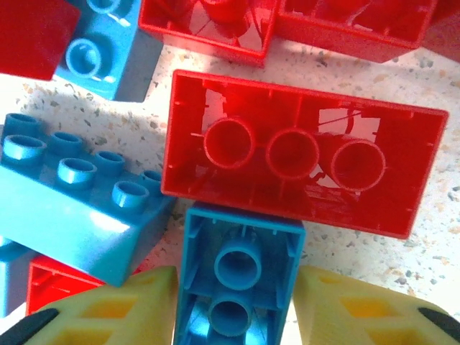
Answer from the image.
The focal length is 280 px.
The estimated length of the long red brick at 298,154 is 2.5 inches.
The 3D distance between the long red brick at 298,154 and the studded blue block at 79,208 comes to 2.3 inches.
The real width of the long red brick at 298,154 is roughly 1.2 inches.
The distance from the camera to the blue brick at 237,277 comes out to 3.1 inches.
